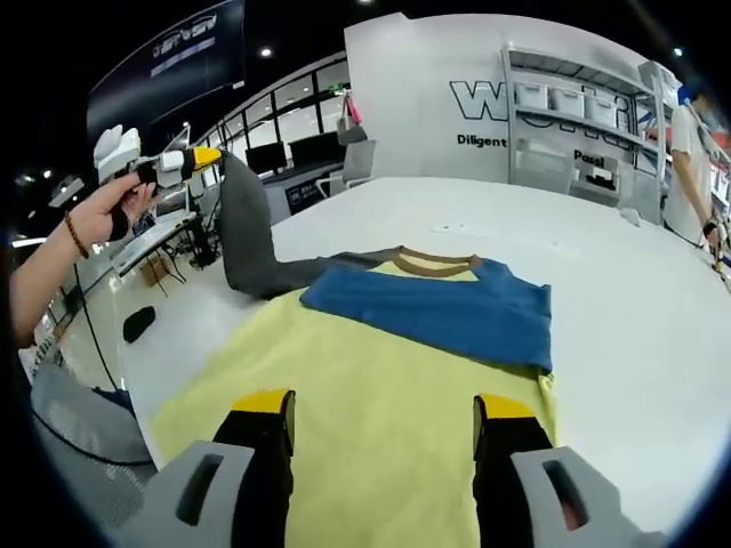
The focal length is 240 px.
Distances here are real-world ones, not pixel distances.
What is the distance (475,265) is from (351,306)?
0.183m

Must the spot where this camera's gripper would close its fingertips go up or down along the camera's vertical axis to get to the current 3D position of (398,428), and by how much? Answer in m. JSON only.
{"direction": "down", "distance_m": 0.054}

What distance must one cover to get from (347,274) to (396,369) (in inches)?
6.66

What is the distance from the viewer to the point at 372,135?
239.3cm

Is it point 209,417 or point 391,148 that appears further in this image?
point 391,148

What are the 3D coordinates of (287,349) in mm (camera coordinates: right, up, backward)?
(-99, -68, -240)

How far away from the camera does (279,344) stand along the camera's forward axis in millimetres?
247

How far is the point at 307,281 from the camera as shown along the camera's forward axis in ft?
1.097

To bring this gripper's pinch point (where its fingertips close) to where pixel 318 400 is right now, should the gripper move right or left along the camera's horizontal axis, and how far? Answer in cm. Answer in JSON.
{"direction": "left", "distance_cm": 6.5}

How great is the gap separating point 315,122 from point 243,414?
4200 mm

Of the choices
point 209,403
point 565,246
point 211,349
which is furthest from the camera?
point 565,246

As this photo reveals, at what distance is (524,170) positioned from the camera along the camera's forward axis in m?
1.467

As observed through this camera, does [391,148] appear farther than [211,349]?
Yes

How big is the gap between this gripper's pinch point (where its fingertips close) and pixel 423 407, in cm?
6.7

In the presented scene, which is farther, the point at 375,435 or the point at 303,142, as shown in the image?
the point at 303,142

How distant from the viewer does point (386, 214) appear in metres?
0.583

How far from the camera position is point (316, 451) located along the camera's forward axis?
0.149 metres

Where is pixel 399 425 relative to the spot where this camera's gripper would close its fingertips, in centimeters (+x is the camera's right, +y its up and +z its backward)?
(0.4, -5.2, -3.6)

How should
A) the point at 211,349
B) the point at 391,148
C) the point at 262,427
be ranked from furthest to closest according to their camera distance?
the point at 391,148
the point at 211,349
the point at 262,427

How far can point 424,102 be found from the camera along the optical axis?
200.0cm

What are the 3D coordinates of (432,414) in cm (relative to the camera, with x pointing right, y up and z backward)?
(4.1, -10.1, -16.7)

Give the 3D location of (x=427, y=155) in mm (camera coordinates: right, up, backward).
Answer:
(530, 1438, -2347)

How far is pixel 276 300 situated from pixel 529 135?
8.765ft

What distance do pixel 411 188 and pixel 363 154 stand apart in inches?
57.28

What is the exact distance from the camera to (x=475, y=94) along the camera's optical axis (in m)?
1.744

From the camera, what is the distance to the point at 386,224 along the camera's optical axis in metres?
0.520

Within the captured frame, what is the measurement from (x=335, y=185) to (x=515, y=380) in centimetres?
237.6
